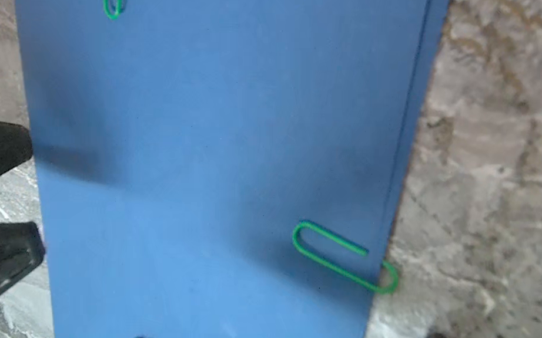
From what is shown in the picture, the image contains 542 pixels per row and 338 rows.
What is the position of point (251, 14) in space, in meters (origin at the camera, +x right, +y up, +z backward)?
(-0.005, 0.037, -0.097)

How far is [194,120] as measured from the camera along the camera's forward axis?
0.118 meters

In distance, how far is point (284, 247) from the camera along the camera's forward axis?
0.114 metres

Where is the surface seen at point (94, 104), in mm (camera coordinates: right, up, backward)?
(-62, 22, -142)

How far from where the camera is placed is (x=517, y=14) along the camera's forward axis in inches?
2.67

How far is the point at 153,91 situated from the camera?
0.124 meters

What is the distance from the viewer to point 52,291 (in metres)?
0.202

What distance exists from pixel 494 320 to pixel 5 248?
132 mm

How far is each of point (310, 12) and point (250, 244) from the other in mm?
65

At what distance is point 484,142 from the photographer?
77mm

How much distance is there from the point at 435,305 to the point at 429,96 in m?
0.047

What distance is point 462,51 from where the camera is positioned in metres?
0.075

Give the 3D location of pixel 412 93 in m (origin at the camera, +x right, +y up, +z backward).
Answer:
(0.030, 0.015, -0.082)

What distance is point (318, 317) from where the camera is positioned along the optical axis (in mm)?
114

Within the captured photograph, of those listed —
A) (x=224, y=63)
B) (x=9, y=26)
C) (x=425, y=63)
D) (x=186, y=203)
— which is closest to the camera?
(x=425, y=63)

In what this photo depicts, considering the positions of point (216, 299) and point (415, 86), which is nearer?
point (415, 86)

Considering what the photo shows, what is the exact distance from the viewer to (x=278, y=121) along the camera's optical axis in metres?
0.102

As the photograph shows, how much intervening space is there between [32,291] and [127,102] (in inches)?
5.40

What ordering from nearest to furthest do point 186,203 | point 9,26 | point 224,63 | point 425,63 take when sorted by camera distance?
point 425,63, point 224,63, point 186,203, point 9,26

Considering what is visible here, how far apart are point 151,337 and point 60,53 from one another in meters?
0.107

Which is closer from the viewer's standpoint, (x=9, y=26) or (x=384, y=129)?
(x=384, y=129)

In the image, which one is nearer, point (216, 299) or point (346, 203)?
point (346, 203)
